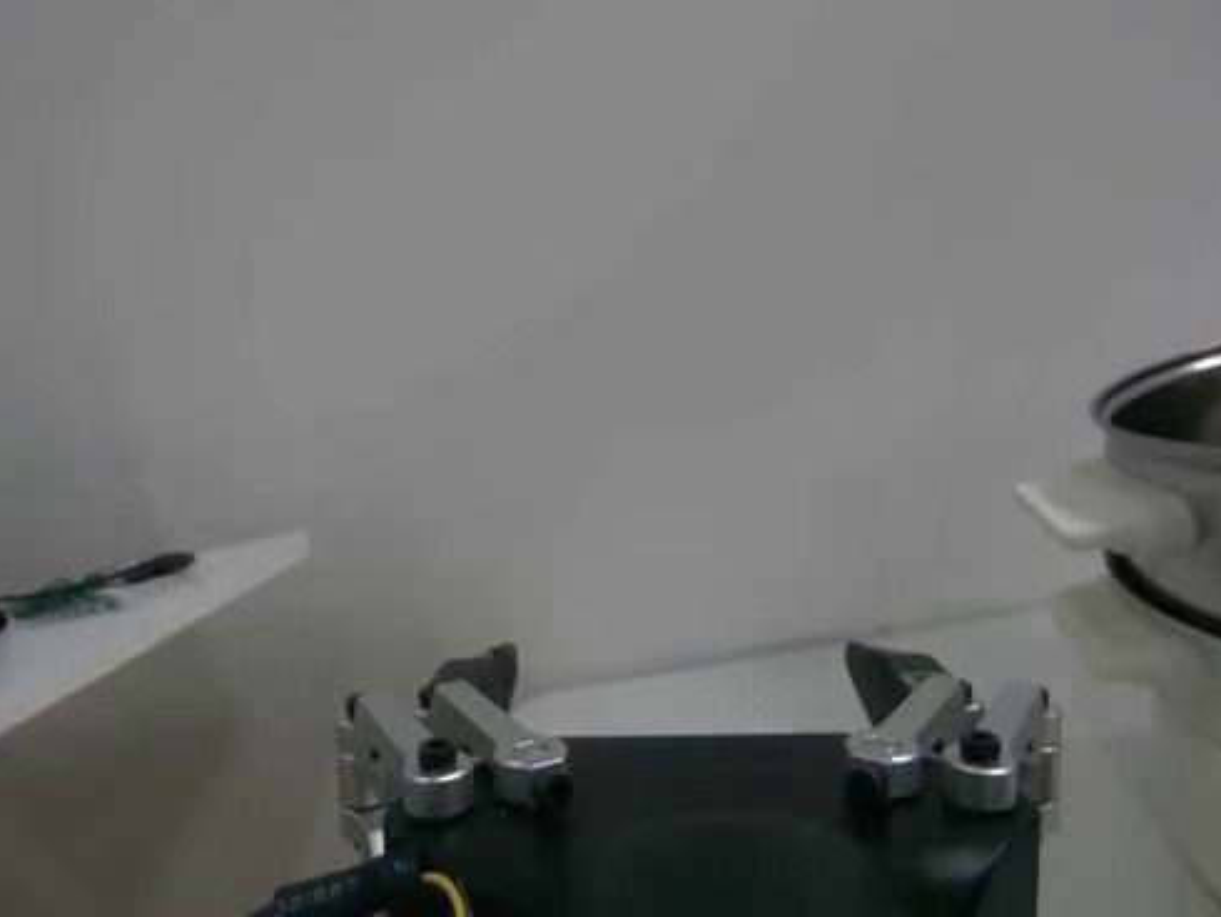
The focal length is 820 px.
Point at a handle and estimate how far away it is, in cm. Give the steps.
Position in the image: (1100, 512)
Opposite edges: (1017, 496), (1193, 515)
Size in the image = √((1193 - 1017)² + (515 - 496)²) = 177 px
Real size ≈ 7.6 cm
Depth = focal length · real size / size in the image = 820 · 7.6 / 177 = 35.2 cm
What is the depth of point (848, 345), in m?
0.662
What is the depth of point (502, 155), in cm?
66.7
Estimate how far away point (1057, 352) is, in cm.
64.0
